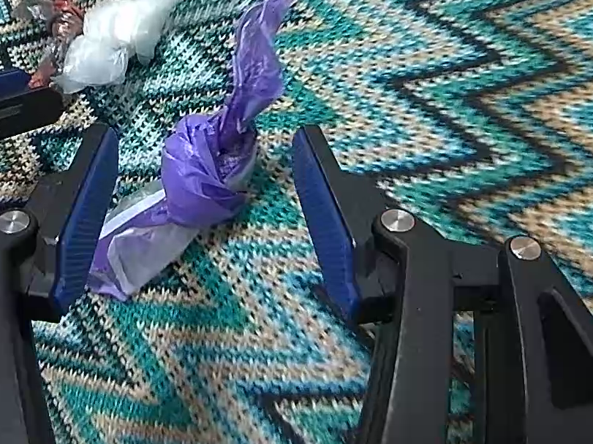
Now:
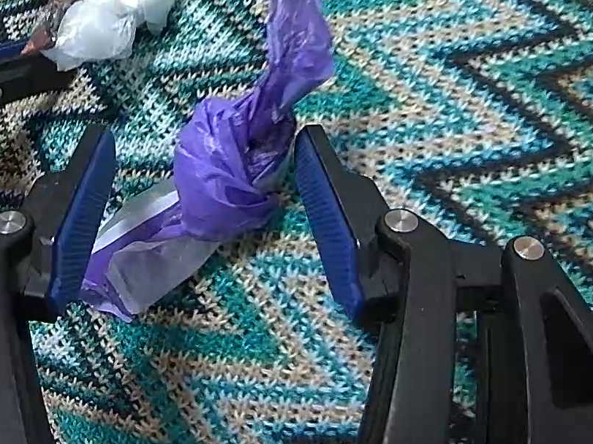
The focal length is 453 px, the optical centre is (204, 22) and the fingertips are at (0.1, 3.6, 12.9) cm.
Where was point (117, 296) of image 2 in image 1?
[115, 278]
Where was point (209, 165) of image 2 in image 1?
[189, 165]
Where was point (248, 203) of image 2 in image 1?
[220, 196]
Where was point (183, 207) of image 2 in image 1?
[169, 200]
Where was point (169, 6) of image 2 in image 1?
[156, 41]
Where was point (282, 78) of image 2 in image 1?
[244, 98]
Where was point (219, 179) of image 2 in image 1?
[196, 176]
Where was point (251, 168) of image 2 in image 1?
[222, 169]
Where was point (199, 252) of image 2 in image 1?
[181, 238]
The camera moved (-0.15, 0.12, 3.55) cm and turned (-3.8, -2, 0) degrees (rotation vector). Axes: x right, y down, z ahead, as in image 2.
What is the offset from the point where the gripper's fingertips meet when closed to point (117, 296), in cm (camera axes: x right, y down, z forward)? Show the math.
In image 1: (115, 278)
Lens distortion: significant, but it mostly cancels in the depth
With the camera's turn undone = (115, 278) rotated by (3.8, 2, 0) degrees = (134, 238)
Disparity in y = 238 - 296 = -58 px
Pixels from centre = 238 - 22 = 216 px
Depth = (focal length * move down - pixels from centre * move ahead) / disparity = (453 * 0.12 - 216 * 3.55) / (-58) = (54.36 - 766.8) / (-58) = -712.44 / (-58) = 12.3 cm
Right of the camera: about -2.8 cm
Down from the camera: about 8.8 cm
From the fingertips = (right, down, depth) - fingertips = (-2.8, 8.8, 12.3) - (0.1, 3.6, 12.9) = (-2.9, 5.2, -0.6) cm
Would closing now pinch that exact spot? no
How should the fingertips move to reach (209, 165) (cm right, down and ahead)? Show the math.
In image 1: (189, 165)
Lens distortion: small
With the camera's turn undone = (189, 165) rotated by (3.8, 2, 0) degrees = (205, 133)
Disparity in y = 133 - 165 = -32 px
Pixels from centre = 133 - 22 = 111 px
Depth = (focal length * move down - pixels from centre * move ahead) / disparity = (453 * 0.12 - 111 * 3.55) / (-32) = (54.36 - 394.05) / (-32) = -339.69 / (-32) = 10.6 cm
Right of the camera: about 0.1 cm
Down from the camera: about 3.5 cm
From the fingertips = (right, down, depth) - fingertips = (0.1, 3.5, 10.6) - (0.1, 3.6, 12.9) = (0.0, -0.1, -2.3) cm
Would closing now pinch that exact spot? yes
